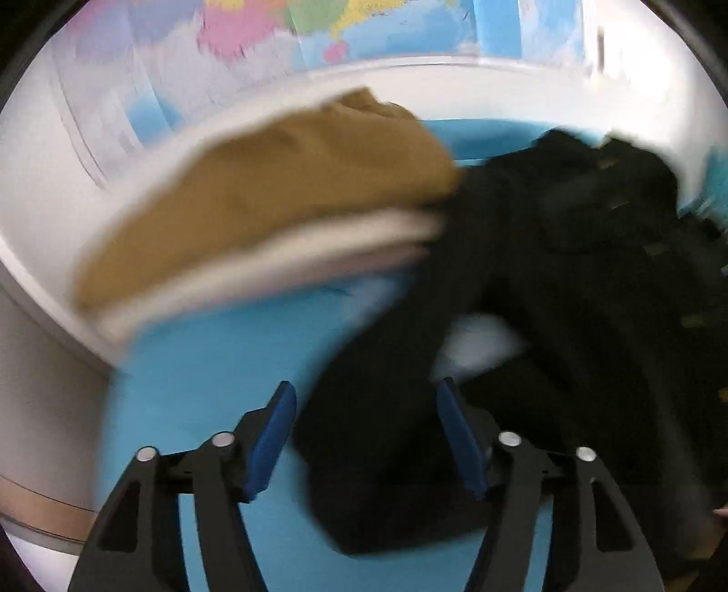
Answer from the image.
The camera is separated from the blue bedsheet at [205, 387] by 19 cm.
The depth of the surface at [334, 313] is 21 cm.
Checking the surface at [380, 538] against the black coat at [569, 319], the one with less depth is the surface at [380, 538].
